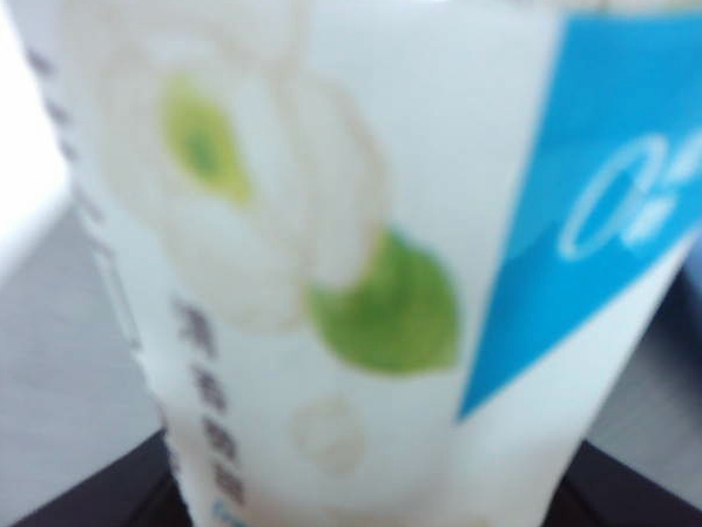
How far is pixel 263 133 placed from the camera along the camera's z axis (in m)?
0.067

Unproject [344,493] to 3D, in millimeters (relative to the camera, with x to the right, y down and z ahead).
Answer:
(-1, 29, 68)

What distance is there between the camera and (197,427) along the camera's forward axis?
10.0 centimetres

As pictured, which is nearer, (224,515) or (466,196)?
(466,196)

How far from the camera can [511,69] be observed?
0.061m

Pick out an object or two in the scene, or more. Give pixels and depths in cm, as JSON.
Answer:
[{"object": "blurred label", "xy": [366, 258], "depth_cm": 6.6}]

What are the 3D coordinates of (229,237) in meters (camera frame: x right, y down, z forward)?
(-0.015, -0.003, 0.068)

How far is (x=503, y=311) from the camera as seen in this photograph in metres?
0.065

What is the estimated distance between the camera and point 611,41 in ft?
0.198

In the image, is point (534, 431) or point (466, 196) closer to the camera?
point (466, 196)

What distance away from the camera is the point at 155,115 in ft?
0.226

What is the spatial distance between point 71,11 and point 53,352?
1.039 ft

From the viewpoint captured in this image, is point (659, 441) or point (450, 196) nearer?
point (450, 196)

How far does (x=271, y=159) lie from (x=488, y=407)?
0.042 metres

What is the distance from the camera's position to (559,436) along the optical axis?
8.7 centimetres

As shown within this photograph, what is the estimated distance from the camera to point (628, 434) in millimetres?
258

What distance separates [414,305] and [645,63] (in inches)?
1.54
